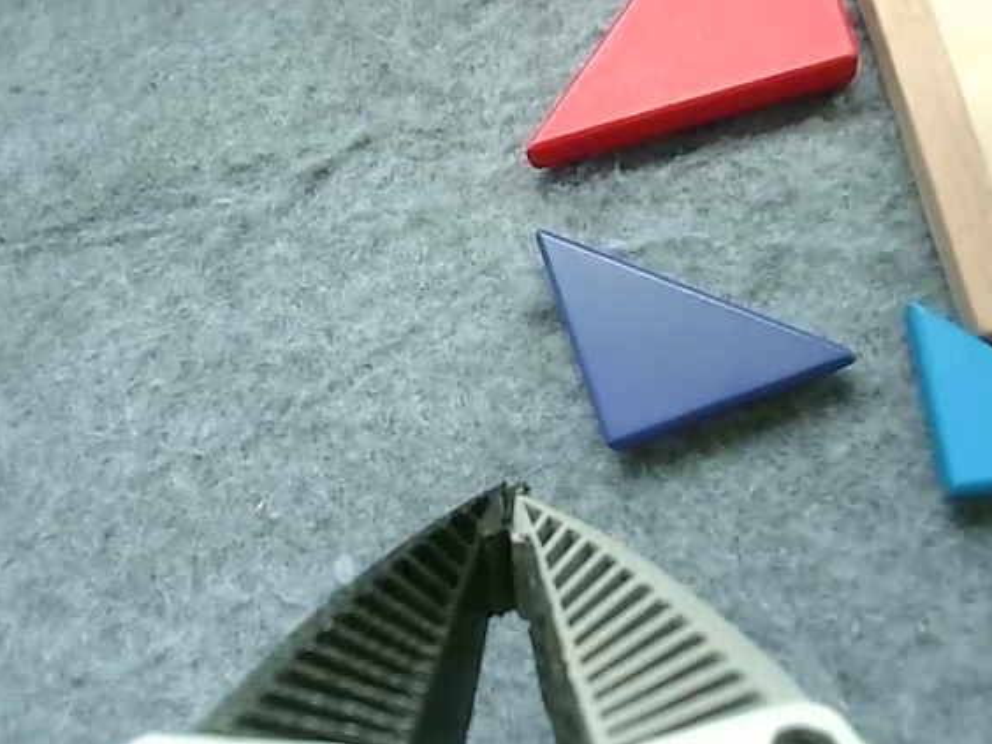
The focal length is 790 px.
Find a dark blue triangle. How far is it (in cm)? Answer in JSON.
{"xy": [671, 356], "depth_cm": 14.6}
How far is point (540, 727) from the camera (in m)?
0.146
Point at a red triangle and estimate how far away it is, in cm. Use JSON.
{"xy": [706, 44], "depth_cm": 16.2}
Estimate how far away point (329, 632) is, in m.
0.094
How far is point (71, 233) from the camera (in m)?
0.207
